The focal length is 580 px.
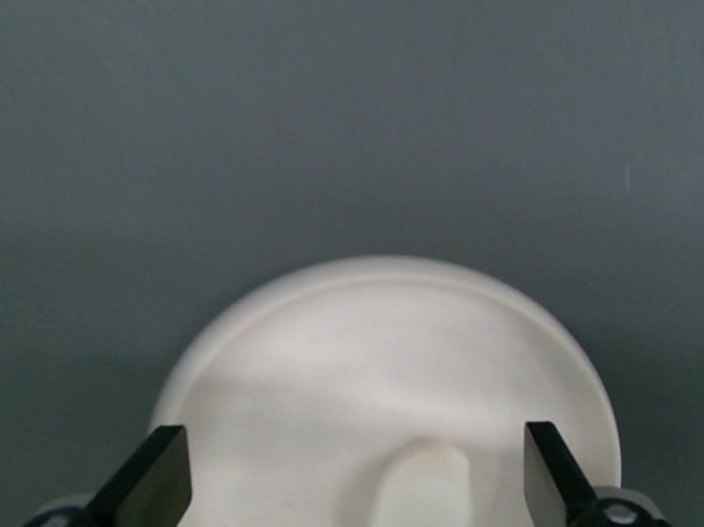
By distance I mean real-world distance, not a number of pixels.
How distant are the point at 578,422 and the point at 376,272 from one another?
0.112 metres

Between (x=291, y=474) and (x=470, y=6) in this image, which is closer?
(x=470, y=6)

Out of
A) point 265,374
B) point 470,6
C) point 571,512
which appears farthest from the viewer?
point 265,374

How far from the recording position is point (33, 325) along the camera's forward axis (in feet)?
0.875

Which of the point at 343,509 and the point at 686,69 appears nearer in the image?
the point at 686,69

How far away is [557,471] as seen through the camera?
0.121m

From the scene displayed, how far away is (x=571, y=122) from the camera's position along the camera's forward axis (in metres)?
0.237

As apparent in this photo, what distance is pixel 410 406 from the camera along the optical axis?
0.263m

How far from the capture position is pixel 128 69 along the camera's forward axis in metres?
0.241

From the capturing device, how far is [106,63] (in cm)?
24.1

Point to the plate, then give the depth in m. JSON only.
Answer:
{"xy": [303, 357], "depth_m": 0.257}

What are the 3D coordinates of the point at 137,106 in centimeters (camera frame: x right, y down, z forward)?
(-8.9, -6.6, 24.4)

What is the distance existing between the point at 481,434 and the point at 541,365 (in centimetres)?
4.4

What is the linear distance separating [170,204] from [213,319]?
0.178 feet

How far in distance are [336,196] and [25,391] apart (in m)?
0.168

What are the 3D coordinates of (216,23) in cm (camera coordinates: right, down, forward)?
(-5.5, -9.8, 23.6)

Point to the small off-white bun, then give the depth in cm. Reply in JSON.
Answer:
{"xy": [421, 521], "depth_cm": 27.5}

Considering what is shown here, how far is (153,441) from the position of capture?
145 millimetres

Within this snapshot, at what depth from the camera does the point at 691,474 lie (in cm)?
26.8
